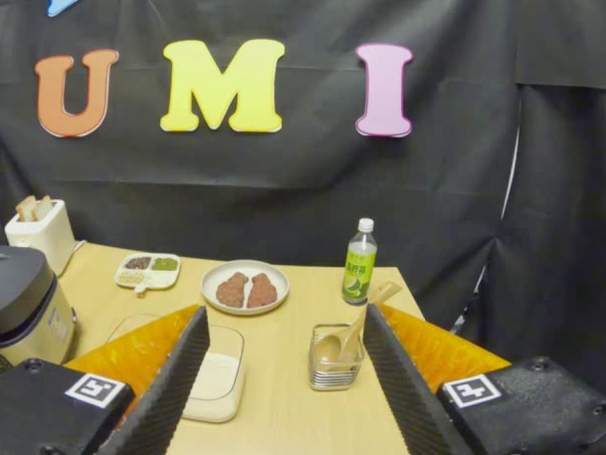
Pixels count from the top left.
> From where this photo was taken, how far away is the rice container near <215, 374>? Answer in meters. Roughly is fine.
Roughly 0.47m.
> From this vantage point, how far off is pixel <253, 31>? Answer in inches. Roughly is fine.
Around 30in.
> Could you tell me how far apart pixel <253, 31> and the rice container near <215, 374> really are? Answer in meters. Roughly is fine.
Approximately 0.96m.
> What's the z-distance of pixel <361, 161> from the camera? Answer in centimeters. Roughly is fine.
About 91cm from the camera.
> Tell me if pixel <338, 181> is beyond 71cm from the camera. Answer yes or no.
Yes.
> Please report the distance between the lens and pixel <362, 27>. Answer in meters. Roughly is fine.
About 0.76m.
